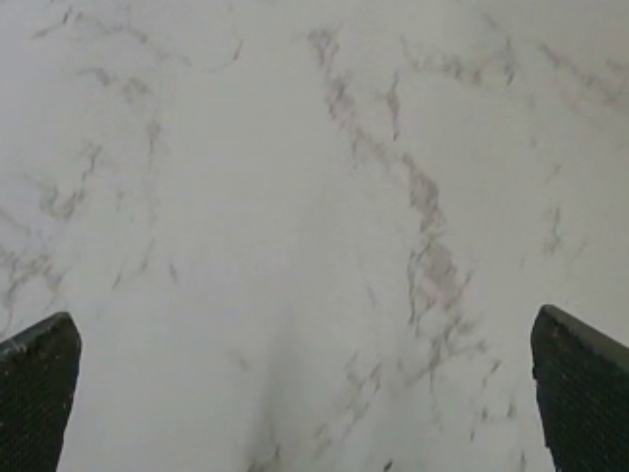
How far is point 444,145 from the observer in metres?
0.297

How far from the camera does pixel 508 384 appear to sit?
241 mm

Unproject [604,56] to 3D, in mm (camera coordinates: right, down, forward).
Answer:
(120, -74, 311)

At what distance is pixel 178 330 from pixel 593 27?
214mm

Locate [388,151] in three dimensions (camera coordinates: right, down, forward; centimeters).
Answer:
(2.9, -3.3, 29.9)

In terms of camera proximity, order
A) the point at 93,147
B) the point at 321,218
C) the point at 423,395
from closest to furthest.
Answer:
the point at 423,395 < the point at 321,218 < the point at 93,147

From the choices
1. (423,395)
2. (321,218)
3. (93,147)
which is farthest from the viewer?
(93,147)

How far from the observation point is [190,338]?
265 mm

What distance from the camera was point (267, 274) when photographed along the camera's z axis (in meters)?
0.276

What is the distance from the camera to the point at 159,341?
0.873 ft

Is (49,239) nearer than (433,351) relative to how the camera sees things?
No

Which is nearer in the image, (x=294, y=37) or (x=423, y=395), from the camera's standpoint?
(x=423, y=395)

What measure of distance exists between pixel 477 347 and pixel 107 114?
0.189m

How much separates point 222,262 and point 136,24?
0.146m

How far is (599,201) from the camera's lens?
0.274 m

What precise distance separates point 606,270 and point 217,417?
140 millimetres

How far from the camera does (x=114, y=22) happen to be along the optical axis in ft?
1.192

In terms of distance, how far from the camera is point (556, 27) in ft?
1.064

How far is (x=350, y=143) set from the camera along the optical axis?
0.996ft

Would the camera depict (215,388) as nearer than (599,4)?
Yes

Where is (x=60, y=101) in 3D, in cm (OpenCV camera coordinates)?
(-11.4, -6.1, 34.0)

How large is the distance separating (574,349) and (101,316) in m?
0.191

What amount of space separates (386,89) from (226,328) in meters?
0.123
